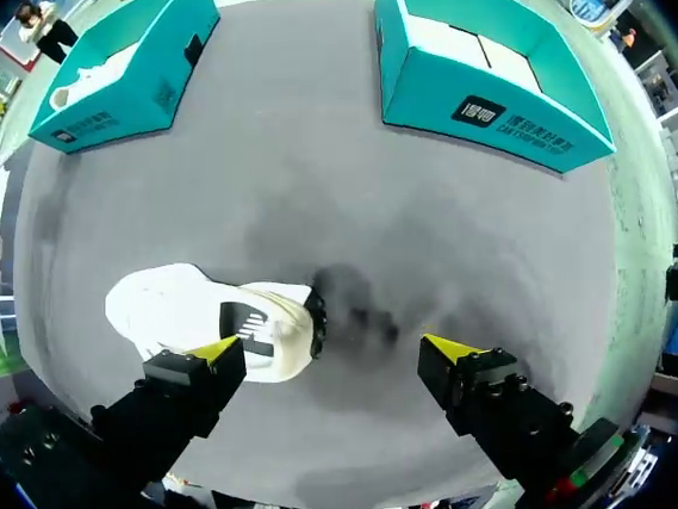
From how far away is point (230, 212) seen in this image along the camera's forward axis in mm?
289

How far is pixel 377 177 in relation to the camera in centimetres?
29.7

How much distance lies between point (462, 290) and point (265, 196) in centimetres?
27.4

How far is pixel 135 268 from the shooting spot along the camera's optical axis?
279 mm

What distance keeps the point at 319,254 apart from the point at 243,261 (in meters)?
0.092

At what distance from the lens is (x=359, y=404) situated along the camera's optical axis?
283mm

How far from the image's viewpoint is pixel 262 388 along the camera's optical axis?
27.9 cm

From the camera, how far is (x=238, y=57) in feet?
0.979

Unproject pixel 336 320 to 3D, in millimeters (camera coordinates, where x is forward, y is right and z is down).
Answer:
(287, -3, 76)

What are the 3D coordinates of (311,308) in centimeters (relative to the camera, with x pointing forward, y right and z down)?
(26.2, -2.9, 5.7)

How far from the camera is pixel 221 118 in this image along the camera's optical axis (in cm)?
29.3

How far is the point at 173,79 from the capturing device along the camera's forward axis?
25.1 cm

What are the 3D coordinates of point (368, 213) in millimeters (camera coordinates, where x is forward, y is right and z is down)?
(295, 35, -48)

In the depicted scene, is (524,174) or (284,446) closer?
(284,446)

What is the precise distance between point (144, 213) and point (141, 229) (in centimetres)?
2.3

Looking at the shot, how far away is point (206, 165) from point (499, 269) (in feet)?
1.386

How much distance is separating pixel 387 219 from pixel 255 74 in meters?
0.296

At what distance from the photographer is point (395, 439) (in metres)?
0.281

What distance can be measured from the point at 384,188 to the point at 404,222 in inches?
1.86
